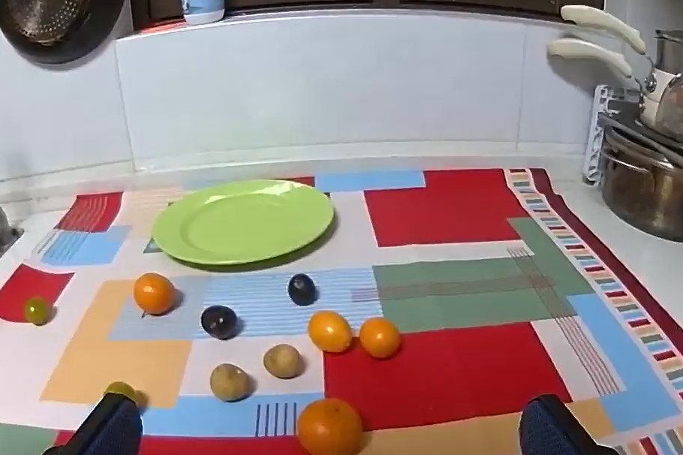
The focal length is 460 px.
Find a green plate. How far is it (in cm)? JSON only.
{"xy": [246, 221], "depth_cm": 56.5}
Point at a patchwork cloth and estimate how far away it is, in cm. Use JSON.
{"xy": [509, 306], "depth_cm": 40.7}
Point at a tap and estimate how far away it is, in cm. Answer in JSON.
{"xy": [0, 228], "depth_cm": 57.0}
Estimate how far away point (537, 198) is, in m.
0.606
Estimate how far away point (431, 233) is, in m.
0.531
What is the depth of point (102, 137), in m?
0.617
